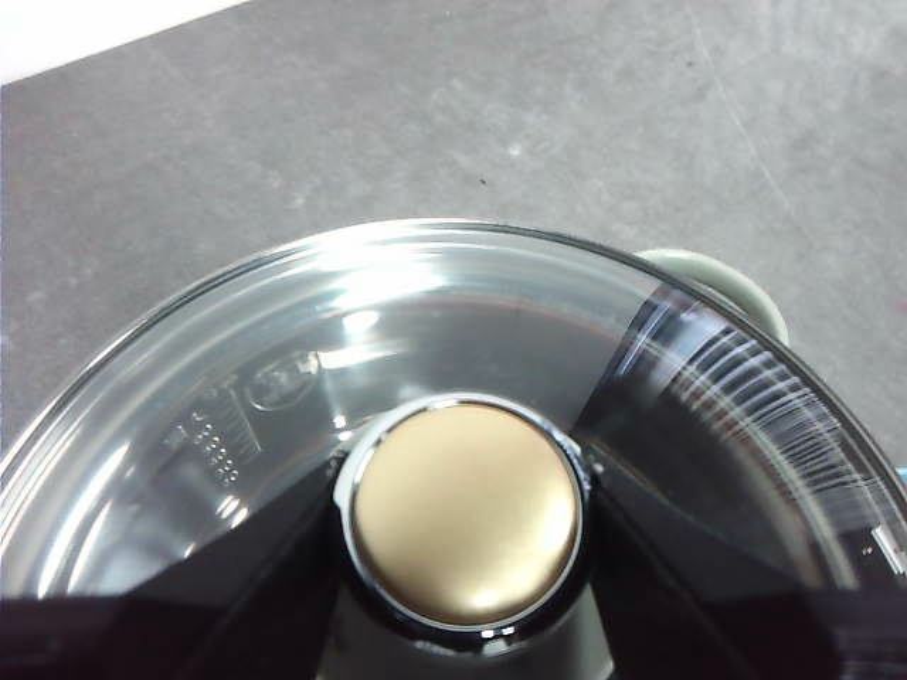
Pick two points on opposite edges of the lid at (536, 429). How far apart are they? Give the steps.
Physical size ≈ 23.0 cm
Opposite edges: (29, 429), (860, 429)
Size in the image = 860 − 29 = 831 px
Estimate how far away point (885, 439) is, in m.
0.34
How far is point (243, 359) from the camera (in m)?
0.21
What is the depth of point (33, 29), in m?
0.46
